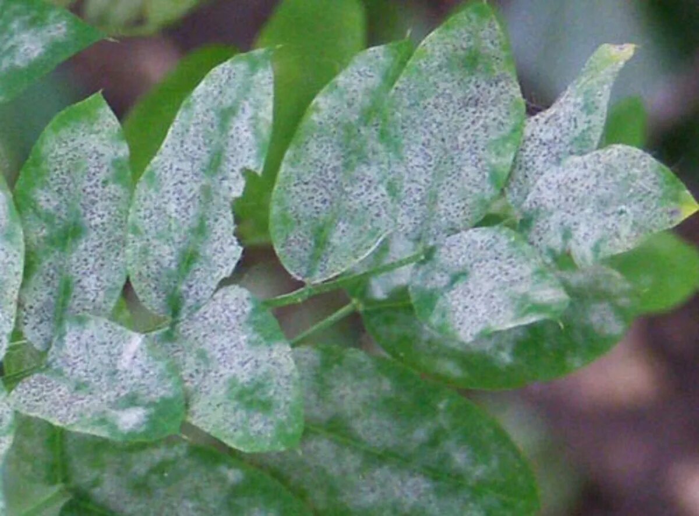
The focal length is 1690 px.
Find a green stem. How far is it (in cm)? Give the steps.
Position in the image: (338, 283)
Edges: (265, 306), (423, 255)
Size in pixels = √((423 - 265)² + (306 - 255)²) = 166 px
Real size ≈ 2.0 cm
Depth = focal length · real size / size in pixels = 1690 · 2.0 / 166 = 20.4 cm
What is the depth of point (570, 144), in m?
0.20
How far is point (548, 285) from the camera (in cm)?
19.3
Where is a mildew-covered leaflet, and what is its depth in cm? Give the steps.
Position in the image: (396, 445)
Edges: (306, 415), (535, 491)
Size in pixels = √((535 - 306)² + (491 - 415)²) = 241 px
Real size ≈ 3.1 cm
Depth = focal length · real size / size in pixels = 1690 · 3.1 / 241 = 21.7 cm
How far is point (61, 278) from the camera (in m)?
0.20
